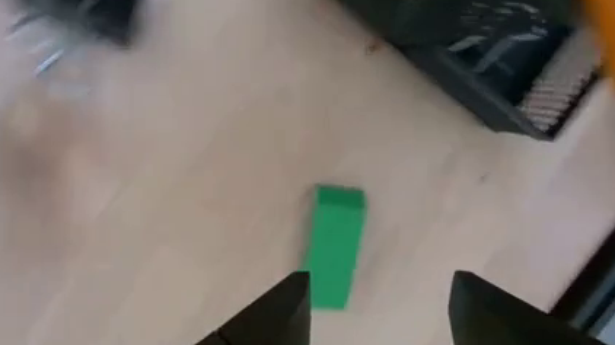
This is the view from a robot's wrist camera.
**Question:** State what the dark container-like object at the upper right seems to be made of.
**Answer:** It seems to be made of dark plastic.

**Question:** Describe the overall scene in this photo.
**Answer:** A blurry view looks down on a pale, light brown surface with a green rectangular block lying on it, between two dark gripper fingers at the bottom edge. A dark, open container-like object sits at the upper right, and another dark item is partly visible at the upper left. A bit of orange shows at the top right edge.

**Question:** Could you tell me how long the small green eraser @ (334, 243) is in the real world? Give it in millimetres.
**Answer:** 49 mm

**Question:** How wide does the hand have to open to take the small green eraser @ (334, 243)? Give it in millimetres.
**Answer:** 21 mm

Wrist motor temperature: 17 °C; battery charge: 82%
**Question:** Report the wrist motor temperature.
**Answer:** The wrist motor temperature is 17 °C.

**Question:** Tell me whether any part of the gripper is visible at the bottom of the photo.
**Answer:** Yes, two dark gripper fingers are visible at the bottom edge.

